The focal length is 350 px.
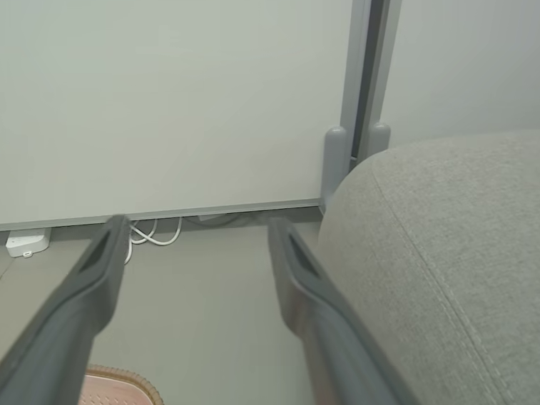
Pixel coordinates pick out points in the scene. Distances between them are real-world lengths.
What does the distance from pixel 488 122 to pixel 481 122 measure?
0.050 feet

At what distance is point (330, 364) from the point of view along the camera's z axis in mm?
67

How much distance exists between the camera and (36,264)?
2.364 ft

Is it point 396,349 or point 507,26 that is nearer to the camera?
point 396,349

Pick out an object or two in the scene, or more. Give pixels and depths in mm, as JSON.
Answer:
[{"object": "basket", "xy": [118, 390], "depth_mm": 379}, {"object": "seat", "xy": [518, 275], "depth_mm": 241}]

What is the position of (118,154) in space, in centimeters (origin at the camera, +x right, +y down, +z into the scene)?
(-30.5, -9.8, 66.3)

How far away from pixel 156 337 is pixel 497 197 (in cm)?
52.8

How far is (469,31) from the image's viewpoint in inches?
24.97

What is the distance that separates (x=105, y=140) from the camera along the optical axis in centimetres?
64.3

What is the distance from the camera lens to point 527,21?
637 mm

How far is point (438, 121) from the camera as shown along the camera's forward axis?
0.726m

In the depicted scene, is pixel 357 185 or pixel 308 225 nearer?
pixel 357 185

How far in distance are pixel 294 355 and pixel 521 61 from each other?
2.080ft

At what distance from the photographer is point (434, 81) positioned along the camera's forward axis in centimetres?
67.8

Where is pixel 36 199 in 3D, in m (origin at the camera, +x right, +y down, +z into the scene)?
(-0.517, -0.008, 0.695)

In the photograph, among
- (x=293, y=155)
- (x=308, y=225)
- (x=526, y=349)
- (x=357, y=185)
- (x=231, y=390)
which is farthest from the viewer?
(x=308, y=225)

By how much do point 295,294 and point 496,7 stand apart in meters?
0.721

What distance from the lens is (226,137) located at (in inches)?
26.71
